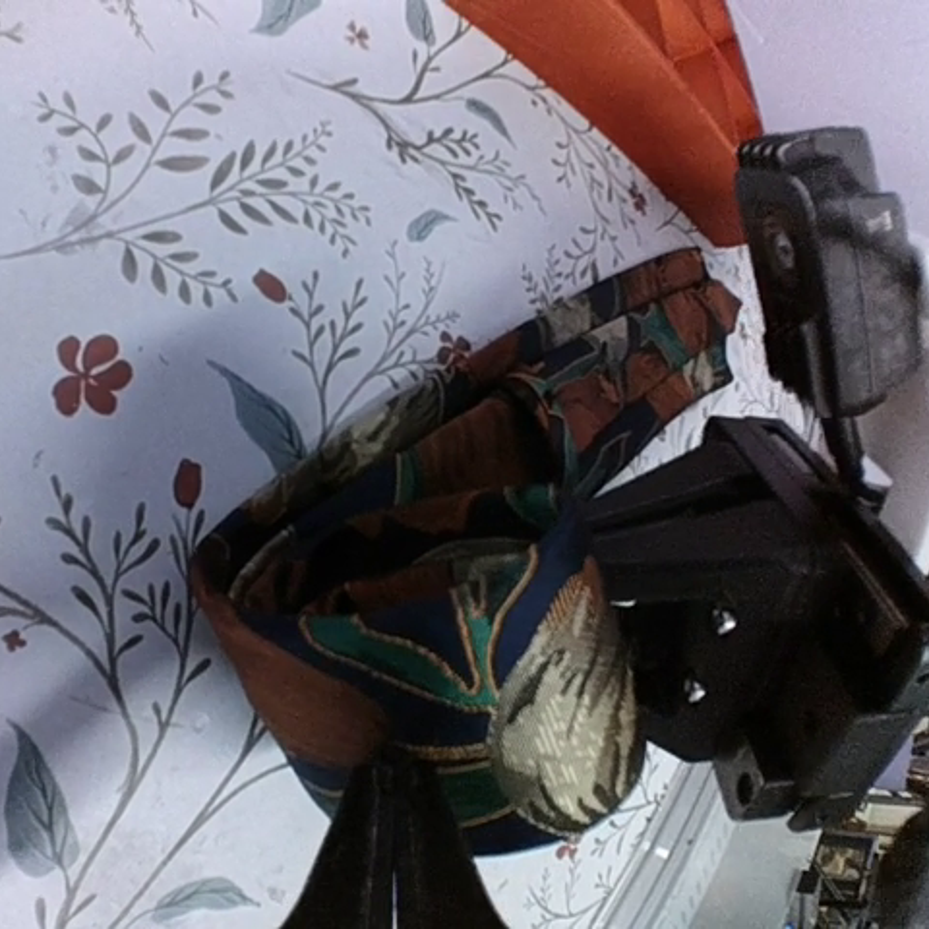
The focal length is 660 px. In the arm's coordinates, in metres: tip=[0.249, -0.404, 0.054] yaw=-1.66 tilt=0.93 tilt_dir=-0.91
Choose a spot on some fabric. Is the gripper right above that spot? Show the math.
Fabric: at (479, 639)
Going straight down, the gripper lands at: (309, 756)
Gap right in the picture ≈ 0.002 m
Gap up in the picture ≈ 0.025 m
Picture right, in the arm's axes = (cos(yaw), sin(yaw)) = (cos(-1.66), sin(-1.66)) = (-0.089, -0.996)
Picture up, in the arm's axes = (-sin(yaw), cos(yaw)) = (0.996, -0.089)
Move = gap right × picture right + gap up × picture up = 0.002 × (-0.089, -0.996) + 0.025 × (0.996, -0.089) = (0.025, -0.004) m
Target = tip + move = (0.249, -0.404) + (0.025, -0.004) = (0.274, -0.408) m
Distance to move = √(0.025² + (-0.004)²) = 0.025 m
Lined up (within 0.02 m)? 0.025 ≥ 0.02, so no
